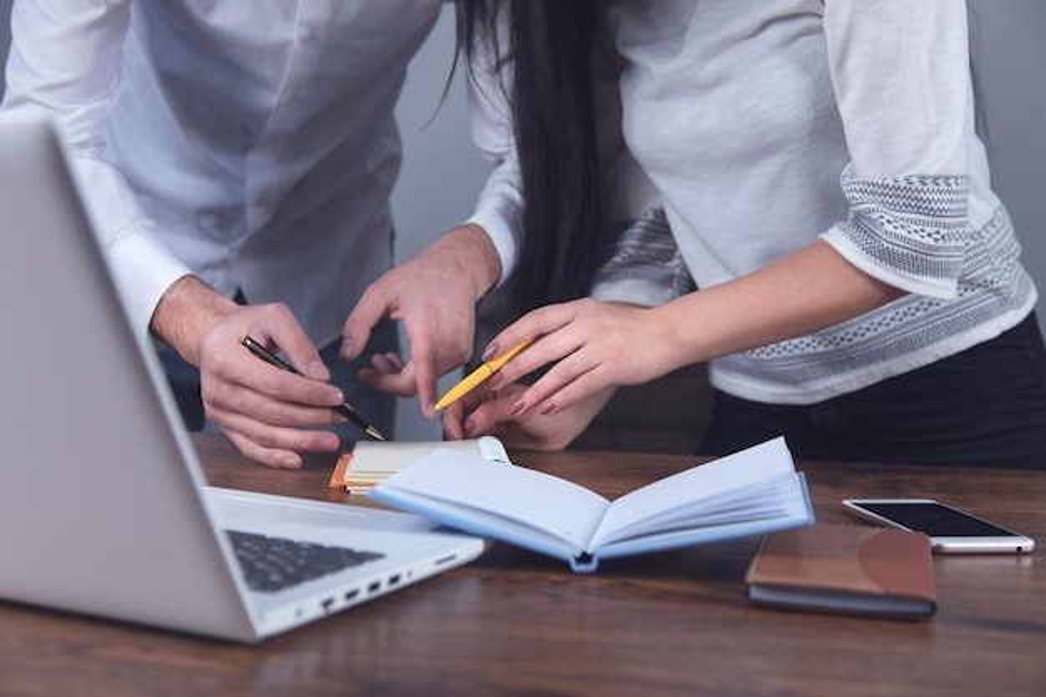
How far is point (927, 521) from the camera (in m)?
0.914
